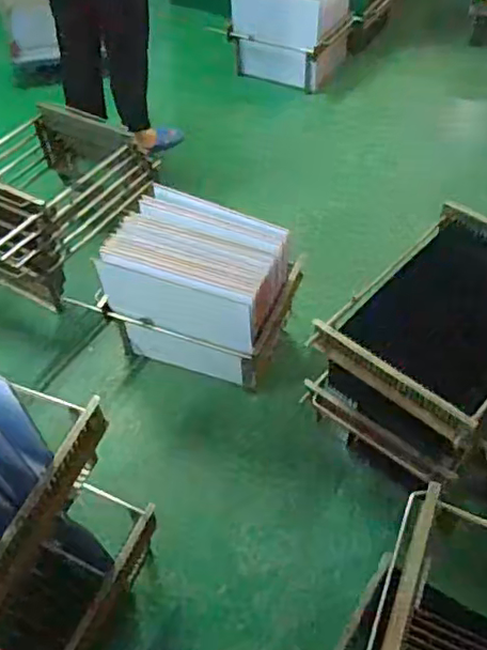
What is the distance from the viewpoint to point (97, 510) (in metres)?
1.570

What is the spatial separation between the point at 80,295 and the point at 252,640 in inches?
47.28

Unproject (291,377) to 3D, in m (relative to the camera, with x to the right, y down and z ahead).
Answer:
(0.152, 0.170, 1.929)

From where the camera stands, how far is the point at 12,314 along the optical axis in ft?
6.810

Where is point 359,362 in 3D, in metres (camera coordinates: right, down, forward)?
(0.282, 0.092, 1.466)

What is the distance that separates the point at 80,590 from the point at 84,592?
19mm

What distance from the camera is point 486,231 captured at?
1725mm

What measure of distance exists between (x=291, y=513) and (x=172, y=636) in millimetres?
421

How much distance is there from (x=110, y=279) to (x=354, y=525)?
95.2 cm

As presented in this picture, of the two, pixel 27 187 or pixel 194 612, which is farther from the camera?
pixel 27 187

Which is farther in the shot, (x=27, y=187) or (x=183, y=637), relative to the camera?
(x=27, y=187)

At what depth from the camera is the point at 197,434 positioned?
2.016 meters

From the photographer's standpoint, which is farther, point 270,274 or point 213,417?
point 213,417

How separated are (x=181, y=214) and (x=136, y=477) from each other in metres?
0.866

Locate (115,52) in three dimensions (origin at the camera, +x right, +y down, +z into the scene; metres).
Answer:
(-0.511, -1.088, 2.418)

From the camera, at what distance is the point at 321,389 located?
162.1cm

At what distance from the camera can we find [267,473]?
1.837 metres

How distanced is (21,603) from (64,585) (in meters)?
0.112

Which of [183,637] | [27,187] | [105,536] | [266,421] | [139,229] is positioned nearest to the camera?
[183,637]

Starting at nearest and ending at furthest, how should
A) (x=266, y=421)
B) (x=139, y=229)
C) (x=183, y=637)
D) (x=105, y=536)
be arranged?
(x=183, y=637)
(x=105, y=536)
(x=139, y=229)
(x=266, y=421)

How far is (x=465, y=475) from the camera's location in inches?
59.13

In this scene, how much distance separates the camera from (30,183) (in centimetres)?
234.6

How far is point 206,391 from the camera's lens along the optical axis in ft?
6.664
